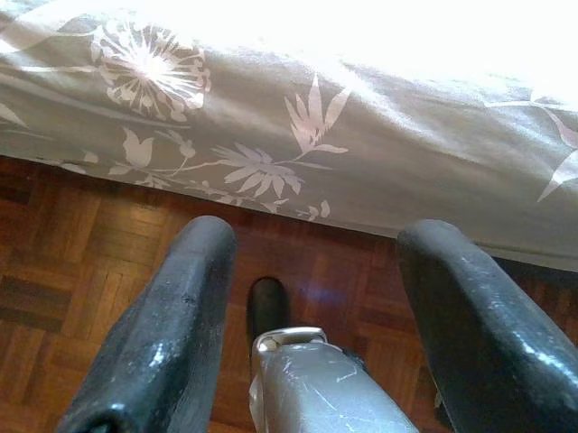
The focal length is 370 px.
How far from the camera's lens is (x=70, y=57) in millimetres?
265

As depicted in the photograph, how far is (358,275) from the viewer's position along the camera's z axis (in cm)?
67.5

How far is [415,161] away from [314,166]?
81 millimetres

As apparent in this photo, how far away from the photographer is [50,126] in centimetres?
31.4

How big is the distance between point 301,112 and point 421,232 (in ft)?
0.623

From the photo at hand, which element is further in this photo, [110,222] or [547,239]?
[110,222]

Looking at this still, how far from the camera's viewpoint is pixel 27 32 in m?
0.260

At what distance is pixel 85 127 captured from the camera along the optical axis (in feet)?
1.032

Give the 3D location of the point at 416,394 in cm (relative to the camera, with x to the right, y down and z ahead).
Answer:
(23.9, 32.6, 65.9)

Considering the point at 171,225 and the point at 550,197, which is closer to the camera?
the point at 550,197

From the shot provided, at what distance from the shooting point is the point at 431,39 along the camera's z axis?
0.813 ft

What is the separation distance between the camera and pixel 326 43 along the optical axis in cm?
24.8

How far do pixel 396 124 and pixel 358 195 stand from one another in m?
0.093

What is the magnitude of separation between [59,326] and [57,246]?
0.141 meters

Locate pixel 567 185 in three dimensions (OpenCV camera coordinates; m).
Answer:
(0.209, -0.024, 0.264)

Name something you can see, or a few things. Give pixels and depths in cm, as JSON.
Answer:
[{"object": "wooden floor", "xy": [81, 262], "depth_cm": 64.7}]

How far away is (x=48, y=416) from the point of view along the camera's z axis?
62.0 cm

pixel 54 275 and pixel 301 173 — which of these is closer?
pixel 301 173
